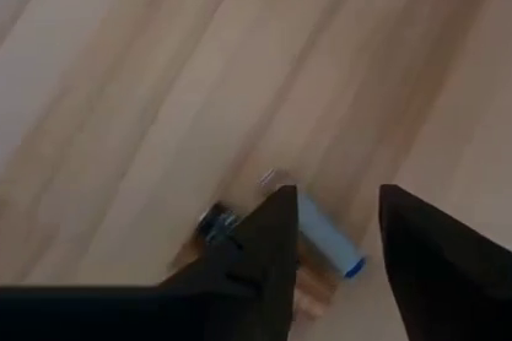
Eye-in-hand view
Operator: Up or down, in the image from the gripper's camera, to point the fingers at the small battery at (324, 241)?
Robot: down
Operator: How much further along its pointing direction must the tool tip go to reach the level of the small battery at (324, 241)? (Unit: cm) Just the number.
Robot: 1.4
